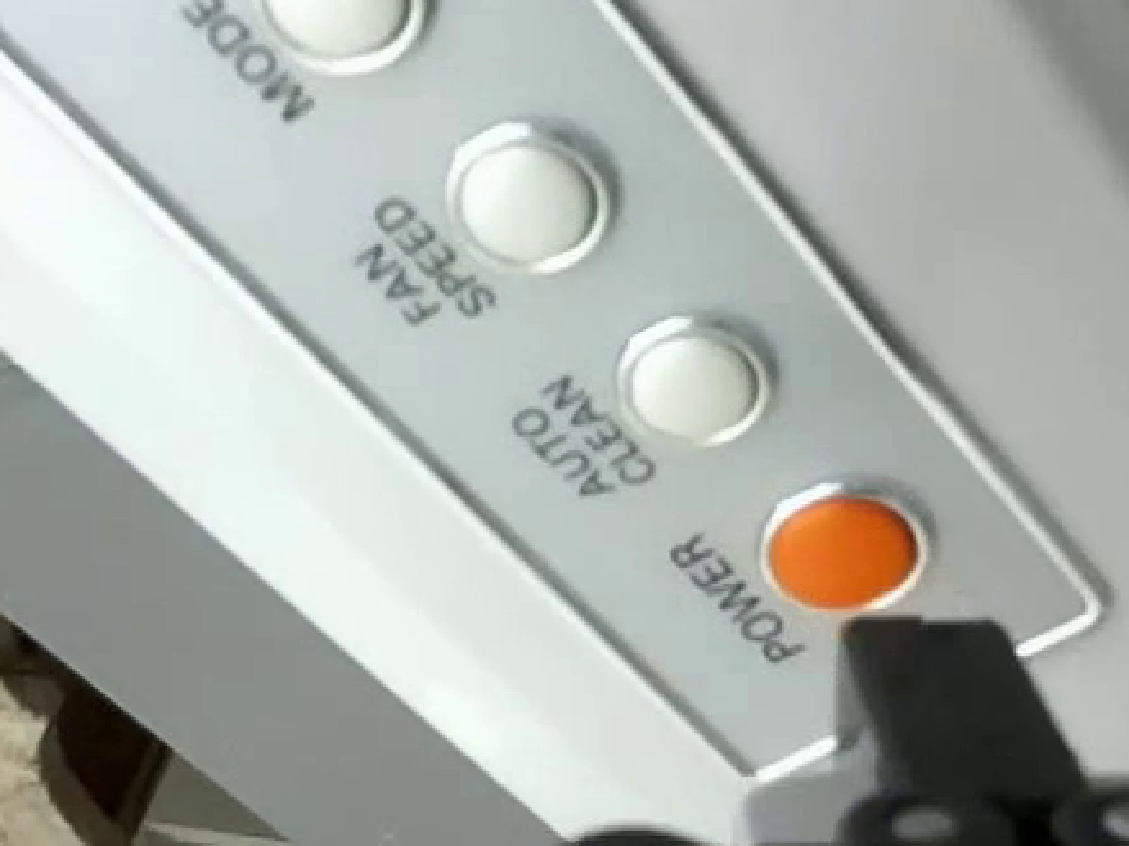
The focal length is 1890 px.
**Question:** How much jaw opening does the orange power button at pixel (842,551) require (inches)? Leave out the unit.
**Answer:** 0.7

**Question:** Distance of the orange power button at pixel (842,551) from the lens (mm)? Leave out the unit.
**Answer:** 198

